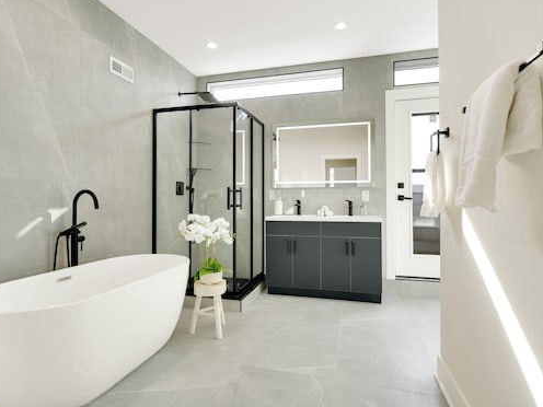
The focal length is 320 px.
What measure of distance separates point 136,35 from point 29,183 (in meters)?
1.90

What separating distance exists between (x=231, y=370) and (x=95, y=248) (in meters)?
1.55

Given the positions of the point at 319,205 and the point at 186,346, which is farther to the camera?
the point at 319,205

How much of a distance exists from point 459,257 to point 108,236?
107 inches

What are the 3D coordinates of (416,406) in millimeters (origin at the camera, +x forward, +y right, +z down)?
(1777, 788, 1105)

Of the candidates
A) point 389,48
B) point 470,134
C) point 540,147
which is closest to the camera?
point 540,147

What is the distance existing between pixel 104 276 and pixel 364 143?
313cm

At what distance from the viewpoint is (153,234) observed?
3439 millimetres

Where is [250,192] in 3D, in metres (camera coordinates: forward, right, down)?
(4.04, -0.28, -0.15)

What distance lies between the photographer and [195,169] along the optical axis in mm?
3821

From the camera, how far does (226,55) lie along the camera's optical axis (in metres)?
3.69

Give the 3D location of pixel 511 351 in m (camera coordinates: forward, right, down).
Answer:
(1.14, 0.83, 0.51)

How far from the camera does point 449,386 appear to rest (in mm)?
1825

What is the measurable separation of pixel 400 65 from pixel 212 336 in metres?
3.63

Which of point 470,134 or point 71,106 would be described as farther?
point 71,106

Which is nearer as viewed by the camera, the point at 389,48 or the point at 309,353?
the point at 309,353

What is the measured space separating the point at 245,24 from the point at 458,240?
2684 mm

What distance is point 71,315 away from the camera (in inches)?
58.3

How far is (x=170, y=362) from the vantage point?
2.19 meters

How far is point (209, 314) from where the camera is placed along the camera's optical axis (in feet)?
8.53

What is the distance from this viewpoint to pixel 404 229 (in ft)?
12.6

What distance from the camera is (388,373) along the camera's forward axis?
209 centimetres

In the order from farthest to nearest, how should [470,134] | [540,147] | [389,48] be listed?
1. [389,48]
2. [470,134]
3. [540,147]
